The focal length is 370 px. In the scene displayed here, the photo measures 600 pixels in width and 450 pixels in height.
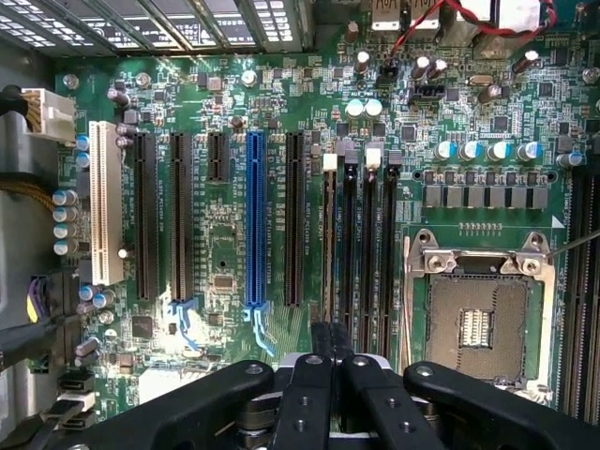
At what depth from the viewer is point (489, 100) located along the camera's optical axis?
180 mm

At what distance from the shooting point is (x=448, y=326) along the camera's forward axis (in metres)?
0.19

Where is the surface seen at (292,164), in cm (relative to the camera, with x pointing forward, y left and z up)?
(18.8, 0.3, 3.3)

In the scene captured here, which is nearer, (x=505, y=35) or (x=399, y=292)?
(x=505, y=35)

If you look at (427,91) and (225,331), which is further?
(225,331)

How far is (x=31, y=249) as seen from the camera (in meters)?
0.19

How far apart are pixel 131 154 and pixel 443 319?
18.8cm

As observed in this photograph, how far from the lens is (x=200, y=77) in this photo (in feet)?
0.64

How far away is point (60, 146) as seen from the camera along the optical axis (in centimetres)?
20.3

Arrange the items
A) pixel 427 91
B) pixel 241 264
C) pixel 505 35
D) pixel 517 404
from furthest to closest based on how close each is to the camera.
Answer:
pixel 241 264 > pixel 427 91 > pixel 505 35 > pixel 517 404

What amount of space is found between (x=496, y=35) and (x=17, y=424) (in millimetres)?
305

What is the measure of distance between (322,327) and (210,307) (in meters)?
0.08

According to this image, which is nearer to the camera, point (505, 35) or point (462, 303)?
point (505, 35)

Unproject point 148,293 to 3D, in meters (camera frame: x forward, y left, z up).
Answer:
(0.196, 0.080, -0.034)

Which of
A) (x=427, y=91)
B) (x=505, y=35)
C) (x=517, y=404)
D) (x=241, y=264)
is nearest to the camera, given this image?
(x=517, y=404)

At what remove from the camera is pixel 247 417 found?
9.7 cm

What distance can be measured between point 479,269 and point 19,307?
23.8 centimetres

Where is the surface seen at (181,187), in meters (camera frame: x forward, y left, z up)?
(0.193, 0.062, 0.022)

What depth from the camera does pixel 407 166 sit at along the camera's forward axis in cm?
18.9

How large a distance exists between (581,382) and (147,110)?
269 mm

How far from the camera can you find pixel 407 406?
8.4 cm

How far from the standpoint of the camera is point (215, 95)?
0.19 m

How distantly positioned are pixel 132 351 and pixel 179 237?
0.239 ft
